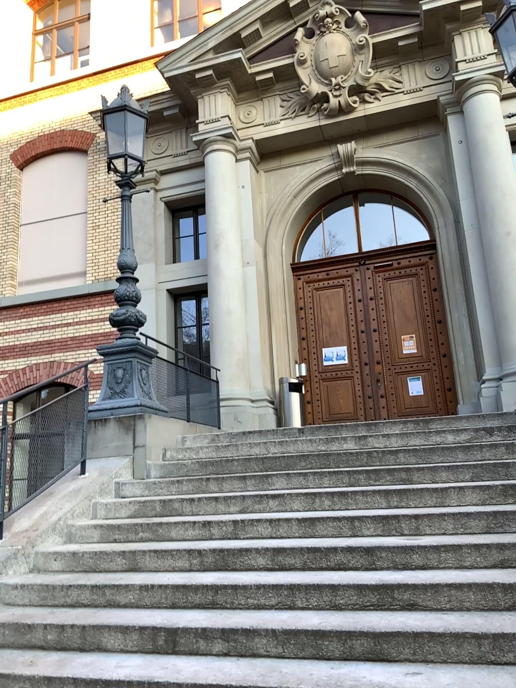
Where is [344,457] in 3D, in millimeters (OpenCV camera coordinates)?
(713, 985, 4680)

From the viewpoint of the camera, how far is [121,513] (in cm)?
430

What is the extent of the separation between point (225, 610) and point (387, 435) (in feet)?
7.99

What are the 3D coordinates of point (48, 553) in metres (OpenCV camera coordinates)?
(-1.40, 1.46, 3.84)

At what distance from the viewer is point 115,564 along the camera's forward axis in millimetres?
3600

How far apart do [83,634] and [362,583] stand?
57.8 inches

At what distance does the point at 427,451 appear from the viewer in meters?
4.49

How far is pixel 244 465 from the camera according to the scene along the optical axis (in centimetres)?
489

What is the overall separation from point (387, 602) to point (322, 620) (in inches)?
14.8

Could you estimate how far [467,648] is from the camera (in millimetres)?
2438

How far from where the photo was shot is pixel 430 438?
4.70 m

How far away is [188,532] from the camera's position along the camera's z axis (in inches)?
152

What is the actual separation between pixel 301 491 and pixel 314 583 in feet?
3.87

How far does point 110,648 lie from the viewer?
111 inches

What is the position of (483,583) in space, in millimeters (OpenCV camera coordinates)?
(1118, 1216, 2818)

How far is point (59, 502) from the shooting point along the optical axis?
170 inches
